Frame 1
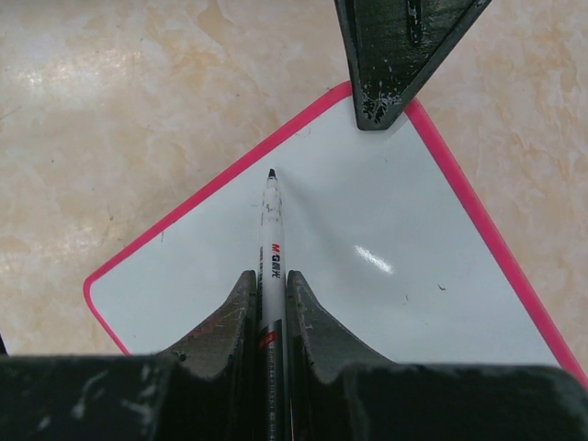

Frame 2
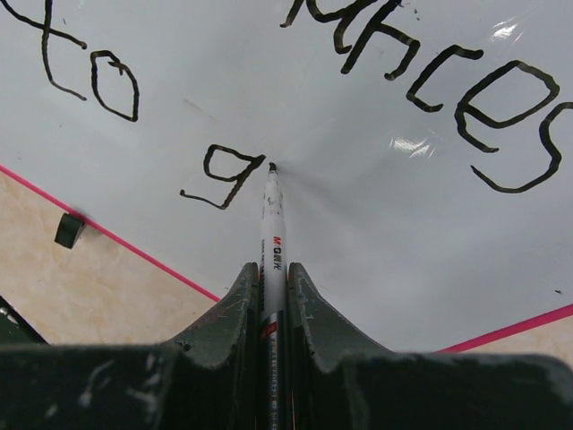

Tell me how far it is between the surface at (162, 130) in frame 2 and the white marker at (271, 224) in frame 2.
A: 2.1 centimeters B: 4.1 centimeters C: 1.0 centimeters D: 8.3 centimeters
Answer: D: 8.3 centimeters
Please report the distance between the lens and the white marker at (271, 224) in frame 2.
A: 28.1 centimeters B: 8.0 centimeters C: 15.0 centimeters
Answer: C: 15.0 centimeters
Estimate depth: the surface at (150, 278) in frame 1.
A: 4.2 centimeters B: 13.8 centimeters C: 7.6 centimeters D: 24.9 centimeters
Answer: D: 24.9 centimeters
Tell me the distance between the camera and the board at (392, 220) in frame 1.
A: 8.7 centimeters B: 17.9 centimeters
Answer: B: 17.9 centimeters
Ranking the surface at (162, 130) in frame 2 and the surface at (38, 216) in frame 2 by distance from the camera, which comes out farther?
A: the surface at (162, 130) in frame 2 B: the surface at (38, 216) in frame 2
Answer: B: the surface at (38, 216) in frame 2
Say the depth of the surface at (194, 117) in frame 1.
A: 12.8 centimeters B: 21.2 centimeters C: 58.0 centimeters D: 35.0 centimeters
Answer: D: 35.0 centimeters
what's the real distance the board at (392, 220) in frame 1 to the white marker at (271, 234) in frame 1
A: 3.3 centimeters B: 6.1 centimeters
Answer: B: 6.1 centimeters
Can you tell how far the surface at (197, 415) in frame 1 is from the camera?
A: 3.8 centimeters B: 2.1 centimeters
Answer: A: 3.8 centimeters
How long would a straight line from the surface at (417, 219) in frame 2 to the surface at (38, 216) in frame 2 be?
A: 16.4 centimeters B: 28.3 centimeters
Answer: B: 28.3 centimeters
